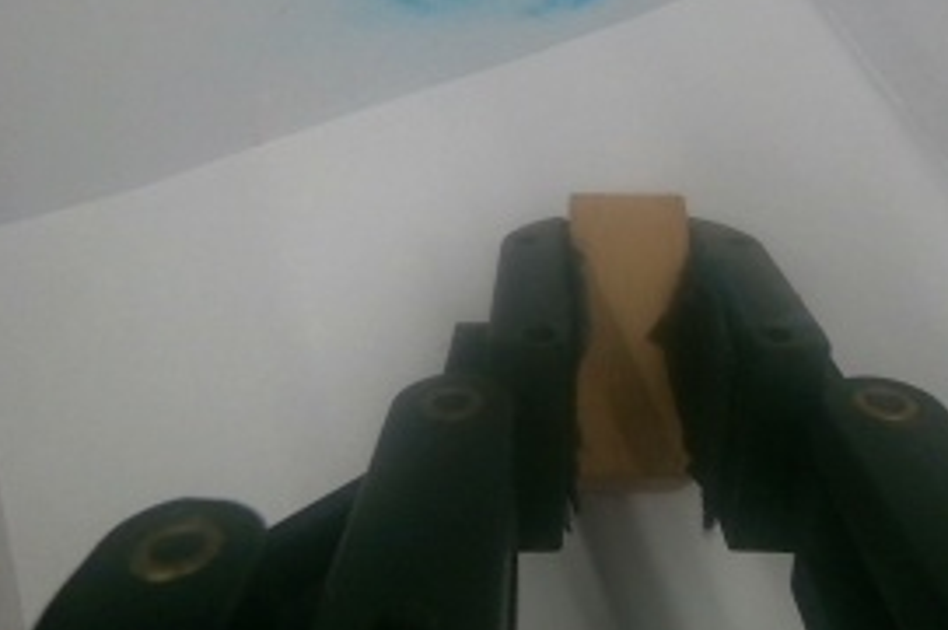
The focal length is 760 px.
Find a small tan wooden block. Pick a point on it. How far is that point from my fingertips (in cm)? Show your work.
Where the fingertips would meet: at (622, 309), depth ≈ 11.2 cm
Small tan wooden block: at (627, 348), depth ≈ 9.0 cm
Ahead = object depth - fingertip depth = 9.0 - 11.2 = -2.2 cm
Right of the fingertips ≈ -0.1 cm
Down from the fingertips ≈ 0.3 cm
Total distance = sqrt(ahead^2 + right^2 + down^2) = sqrt((-2.2)^2 + (-0.1)^2 + 0.3^2) = 2.2 cm
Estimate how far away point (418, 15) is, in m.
0.136
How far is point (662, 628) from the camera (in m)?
0.100
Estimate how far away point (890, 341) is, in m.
0.113
